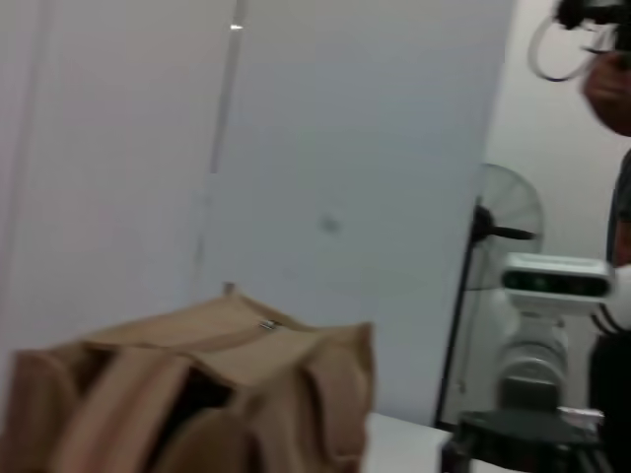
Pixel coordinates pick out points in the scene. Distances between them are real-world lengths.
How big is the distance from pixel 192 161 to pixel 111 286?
0.726ft

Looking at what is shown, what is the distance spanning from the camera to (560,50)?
2.306 meters

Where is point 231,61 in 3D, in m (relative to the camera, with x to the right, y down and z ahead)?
(-0.115, -0.264, 0.894)

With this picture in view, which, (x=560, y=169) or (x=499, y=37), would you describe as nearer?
(x=499, y=37)

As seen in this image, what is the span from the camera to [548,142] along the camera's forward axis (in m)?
2.340

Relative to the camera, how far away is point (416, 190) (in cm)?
86.9

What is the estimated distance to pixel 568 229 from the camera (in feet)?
7.751

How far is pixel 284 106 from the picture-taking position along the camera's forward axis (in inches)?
34.97

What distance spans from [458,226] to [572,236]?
5.596 feet

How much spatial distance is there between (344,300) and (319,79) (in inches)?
12.89

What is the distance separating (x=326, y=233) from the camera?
0.899 meters

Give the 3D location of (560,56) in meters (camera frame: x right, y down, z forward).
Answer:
(0.956, -0.695, 2.307)

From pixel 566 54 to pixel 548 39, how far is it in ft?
0.287

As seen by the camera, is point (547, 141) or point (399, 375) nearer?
point (399, 375)

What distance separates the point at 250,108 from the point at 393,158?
225 mm

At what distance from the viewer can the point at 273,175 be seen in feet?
2.971

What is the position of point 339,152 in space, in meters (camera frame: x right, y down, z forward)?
(0.045, -0.128, 0.883)

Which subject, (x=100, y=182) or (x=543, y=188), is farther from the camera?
(x=543, y=188)

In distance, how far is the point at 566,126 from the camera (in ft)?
7.616

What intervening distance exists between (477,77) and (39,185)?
0.580 m

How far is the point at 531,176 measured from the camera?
2.366m
